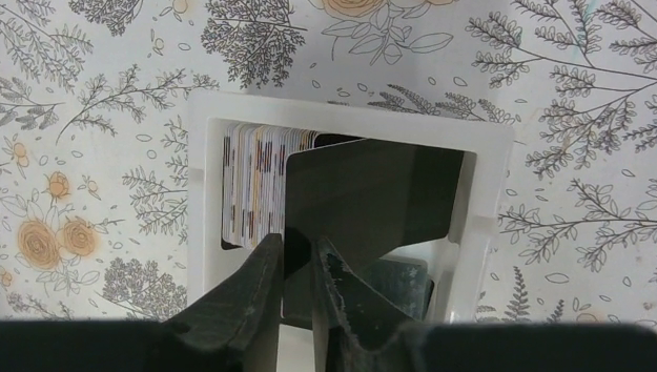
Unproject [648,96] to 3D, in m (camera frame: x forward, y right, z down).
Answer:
(0.207, 0.140, -0.039)

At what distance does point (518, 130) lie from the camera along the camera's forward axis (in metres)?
0.223

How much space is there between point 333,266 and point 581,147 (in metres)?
0.163

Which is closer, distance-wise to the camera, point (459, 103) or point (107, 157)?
point (459, 103)

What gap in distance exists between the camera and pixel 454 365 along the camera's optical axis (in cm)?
3.2

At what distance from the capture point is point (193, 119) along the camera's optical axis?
0.179 metres

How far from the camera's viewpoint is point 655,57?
20.3cm

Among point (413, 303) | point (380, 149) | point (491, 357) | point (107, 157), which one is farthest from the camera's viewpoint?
point (107, 157)

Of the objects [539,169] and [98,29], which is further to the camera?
[98,29]

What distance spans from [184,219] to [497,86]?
0.195 meters

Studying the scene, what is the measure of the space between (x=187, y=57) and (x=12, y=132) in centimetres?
15.2

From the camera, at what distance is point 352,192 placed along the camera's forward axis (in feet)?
0.542

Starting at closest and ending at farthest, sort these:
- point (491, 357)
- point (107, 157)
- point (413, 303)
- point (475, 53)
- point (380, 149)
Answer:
point (491, 357), point (380, 149), point (475, 53), point (413, 303), point (107, 157)

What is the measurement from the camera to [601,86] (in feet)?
0.691

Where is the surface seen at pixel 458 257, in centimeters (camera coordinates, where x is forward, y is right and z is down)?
(17.4, 4.9, 2.7)

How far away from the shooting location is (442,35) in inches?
8.70

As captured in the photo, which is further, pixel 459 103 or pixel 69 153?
pixel 69 153

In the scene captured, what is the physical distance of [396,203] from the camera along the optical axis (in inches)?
7.27

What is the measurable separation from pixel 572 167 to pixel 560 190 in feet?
0.040

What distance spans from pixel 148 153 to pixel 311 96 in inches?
4.42

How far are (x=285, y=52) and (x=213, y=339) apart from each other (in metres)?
0.198

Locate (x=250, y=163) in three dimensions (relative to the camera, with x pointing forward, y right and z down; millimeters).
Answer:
(186, -32, -9)

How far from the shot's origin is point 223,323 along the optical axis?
0.076m
